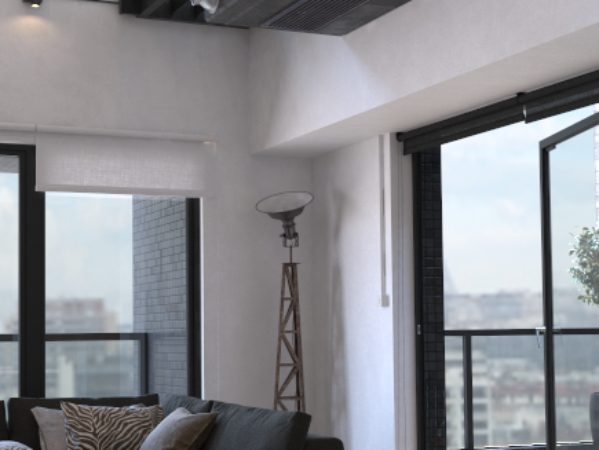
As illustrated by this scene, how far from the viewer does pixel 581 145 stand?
6066 mm

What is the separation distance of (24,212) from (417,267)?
215 cm

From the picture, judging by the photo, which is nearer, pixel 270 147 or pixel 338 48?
pixel 338 48

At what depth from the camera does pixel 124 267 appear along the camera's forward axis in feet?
22.6

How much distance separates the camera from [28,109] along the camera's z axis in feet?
21.8

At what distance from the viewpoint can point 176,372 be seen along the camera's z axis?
695 centimetres

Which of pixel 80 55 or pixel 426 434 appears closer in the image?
pixel 426 434

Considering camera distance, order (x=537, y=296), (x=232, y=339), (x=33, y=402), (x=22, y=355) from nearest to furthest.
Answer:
(x=33, y=402), (x=22, y=355), (x=232, y=339), (x=537, y=296)

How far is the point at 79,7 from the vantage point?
6.82m

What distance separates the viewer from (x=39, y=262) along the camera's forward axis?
21.8 feet

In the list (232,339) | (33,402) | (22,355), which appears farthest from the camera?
(232,339)

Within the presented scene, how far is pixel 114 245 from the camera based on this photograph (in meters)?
6.87

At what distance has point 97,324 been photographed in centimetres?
678

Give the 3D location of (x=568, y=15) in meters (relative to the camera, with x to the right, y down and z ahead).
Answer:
(0.96, -0.75, 4.38)

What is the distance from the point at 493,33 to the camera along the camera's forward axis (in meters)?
4.82

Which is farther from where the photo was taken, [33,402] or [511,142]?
[511,142]

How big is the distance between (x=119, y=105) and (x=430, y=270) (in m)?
1.97

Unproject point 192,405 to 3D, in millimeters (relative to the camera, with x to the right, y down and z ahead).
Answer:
(-514, 864, 5820)

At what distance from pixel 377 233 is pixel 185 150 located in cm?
126

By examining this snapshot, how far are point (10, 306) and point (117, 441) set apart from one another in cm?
124

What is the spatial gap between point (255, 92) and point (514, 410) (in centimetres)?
346

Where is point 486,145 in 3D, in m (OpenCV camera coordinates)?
(6.86, -2.92, 44.79)

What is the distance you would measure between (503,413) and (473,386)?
13.1 inches
